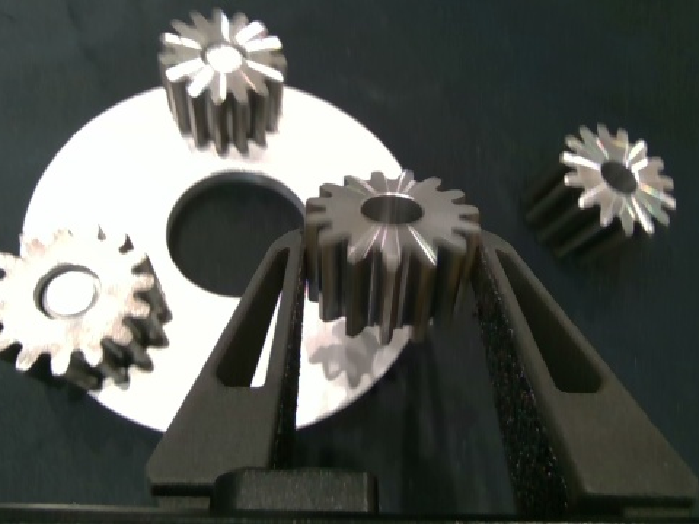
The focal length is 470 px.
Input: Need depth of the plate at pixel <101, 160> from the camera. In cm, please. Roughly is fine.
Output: 16 cm
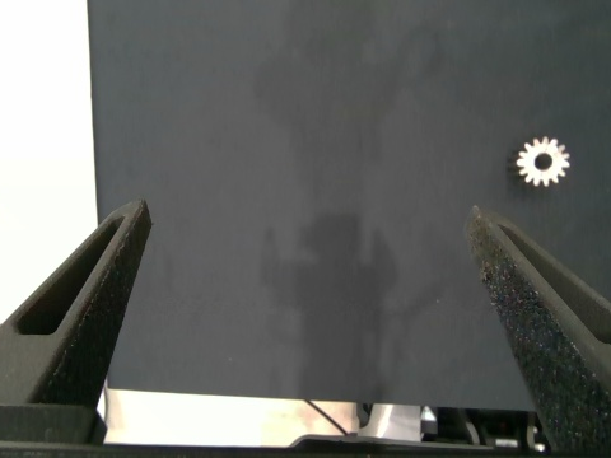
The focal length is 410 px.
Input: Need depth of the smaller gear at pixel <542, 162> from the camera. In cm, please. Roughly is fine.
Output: 38 cm
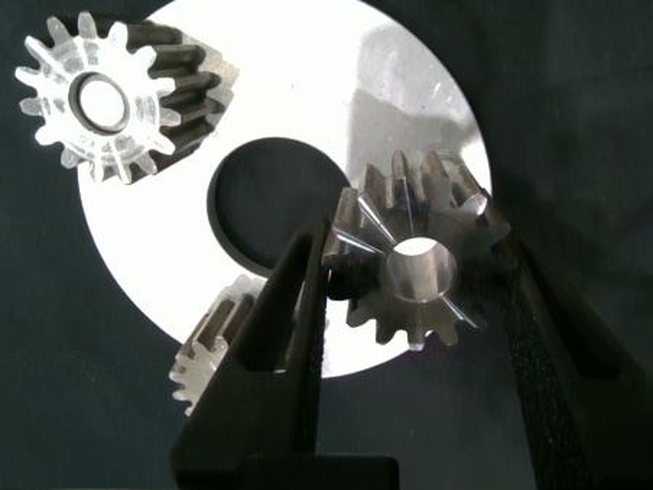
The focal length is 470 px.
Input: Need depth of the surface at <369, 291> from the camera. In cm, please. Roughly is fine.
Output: 11 cm
